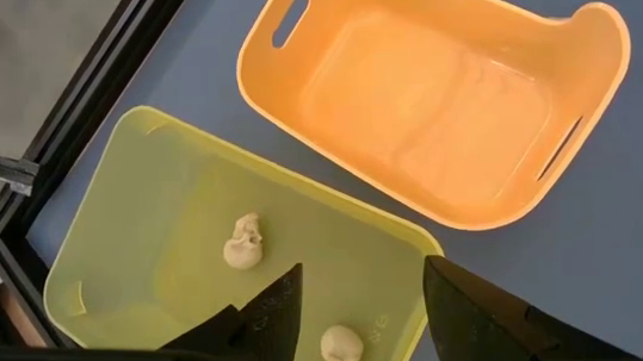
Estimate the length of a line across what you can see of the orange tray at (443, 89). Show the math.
Real size ≈ 15.3 cm
Edges: (240, 88), (596, 122)
Apparent size = √((596 − 240)² + (122 − 88)²) = 358 px
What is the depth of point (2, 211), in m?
0.307
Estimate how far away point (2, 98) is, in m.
1.661
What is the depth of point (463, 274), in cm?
9.2
